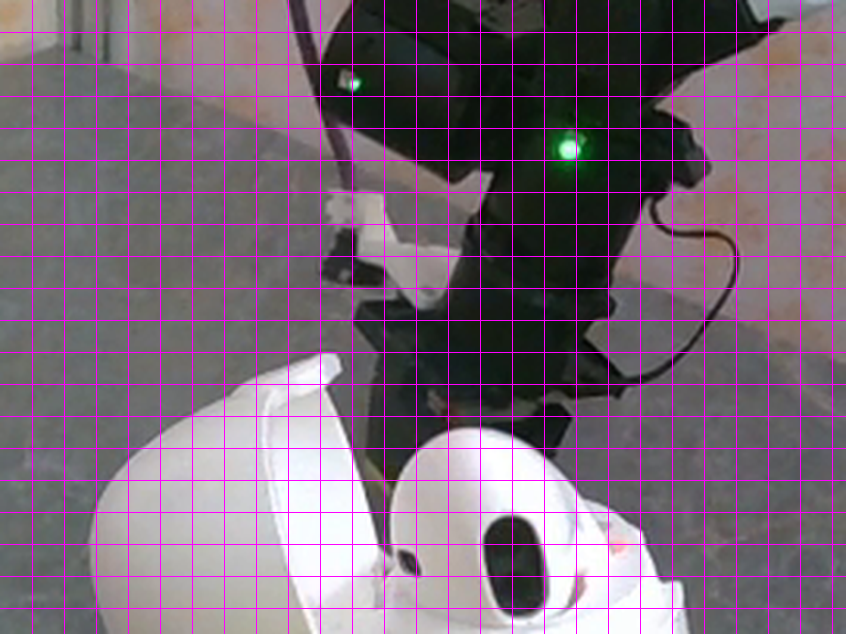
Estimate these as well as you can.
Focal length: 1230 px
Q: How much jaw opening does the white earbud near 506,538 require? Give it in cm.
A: Around 1.3 centimetres across.
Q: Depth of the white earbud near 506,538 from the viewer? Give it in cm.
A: Somewhere near 7.3 centimetres.
